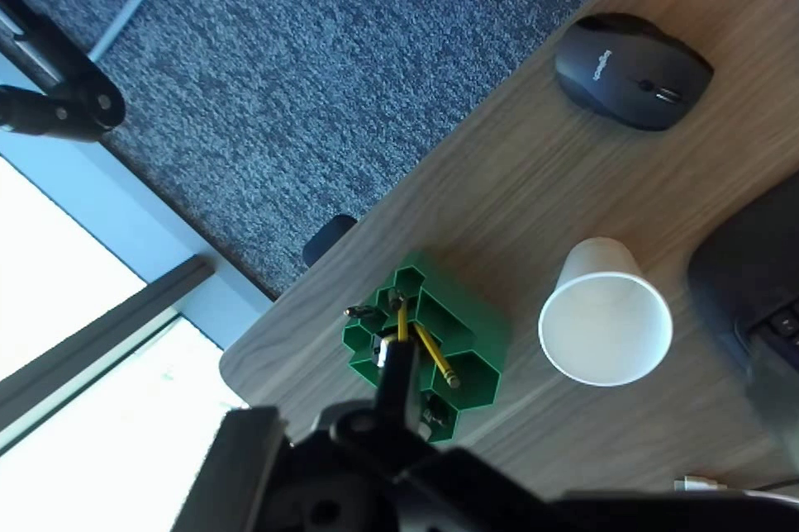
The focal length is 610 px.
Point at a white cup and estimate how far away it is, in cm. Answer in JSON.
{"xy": [604, 327], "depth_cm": 46.8}
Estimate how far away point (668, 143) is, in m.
0.452
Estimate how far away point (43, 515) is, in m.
1.027
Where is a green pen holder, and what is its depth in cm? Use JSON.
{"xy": [468, 327], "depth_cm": 48.3}
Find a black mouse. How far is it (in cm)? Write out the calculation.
Position in the image: (633, 75)
Endpoints: (562, 37), (695, 103)
Apparent size = √((695 − 562)² + (103 − 37)²) = 148 px
Real size ≈ 10.2 cm
Depth = focal length × real size ÷ apparent size = 610 × 10.2 ÷ 148 = 42.0 cm
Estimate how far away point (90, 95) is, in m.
0.363
